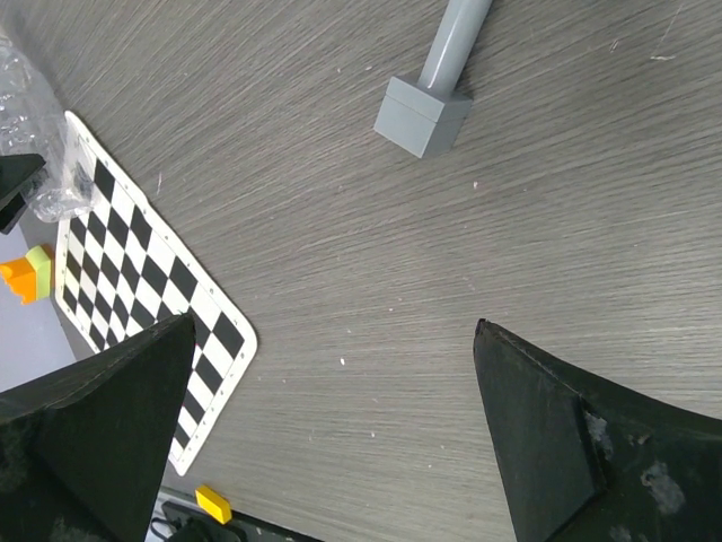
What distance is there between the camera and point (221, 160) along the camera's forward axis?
0.382 m

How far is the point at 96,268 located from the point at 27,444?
23.13 inches

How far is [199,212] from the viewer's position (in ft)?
1.385

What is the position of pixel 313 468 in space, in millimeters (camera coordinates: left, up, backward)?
(44, -179, -441)

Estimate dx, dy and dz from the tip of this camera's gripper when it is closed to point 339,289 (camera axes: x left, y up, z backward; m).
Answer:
(0.007, 0.004, -0.199)

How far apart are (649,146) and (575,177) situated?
0.032m

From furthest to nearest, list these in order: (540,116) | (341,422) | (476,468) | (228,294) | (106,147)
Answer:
(106,147) > (228,294) > (341,422) > (476,468) > (540,116)

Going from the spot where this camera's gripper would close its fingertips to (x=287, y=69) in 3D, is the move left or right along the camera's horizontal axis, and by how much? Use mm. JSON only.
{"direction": "left", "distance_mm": 39}

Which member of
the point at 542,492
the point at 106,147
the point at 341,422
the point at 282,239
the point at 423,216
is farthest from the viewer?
the point at 106,147

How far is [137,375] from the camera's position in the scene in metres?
0.107

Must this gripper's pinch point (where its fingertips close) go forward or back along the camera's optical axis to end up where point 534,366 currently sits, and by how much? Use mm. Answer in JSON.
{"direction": "back", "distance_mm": 45}

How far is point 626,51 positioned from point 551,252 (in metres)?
0.094

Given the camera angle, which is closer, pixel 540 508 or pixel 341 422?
pixel 540 508

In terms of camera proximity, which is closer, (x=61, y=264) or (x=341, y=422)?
(x=341, y=422)

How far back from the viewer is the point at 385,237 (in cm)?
31.0

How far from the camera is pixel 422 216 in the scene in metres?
0.289

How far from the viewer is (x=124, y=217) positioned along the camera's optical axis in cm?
50.2

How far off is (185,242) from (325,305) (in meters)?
0.170

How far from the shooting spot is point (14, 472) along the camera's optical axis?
0.067m

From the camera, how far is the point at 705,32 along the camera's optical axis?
189 mm

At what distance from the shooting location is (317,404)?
40.6 cm

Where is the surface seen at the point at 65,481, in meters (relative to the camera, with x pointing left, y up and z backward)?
(0.050, -0.036, -0.080)

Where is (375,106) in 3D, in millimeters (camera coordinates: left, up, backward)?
(-8, 95, -284)

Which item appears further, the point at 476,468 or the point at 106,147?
the point at 106,147

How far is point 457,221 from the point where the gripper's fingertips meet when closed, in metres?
0.148

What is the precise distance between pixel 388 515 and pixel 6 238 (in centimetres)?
74.4

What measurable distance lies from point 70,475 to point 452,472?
30.0 cm
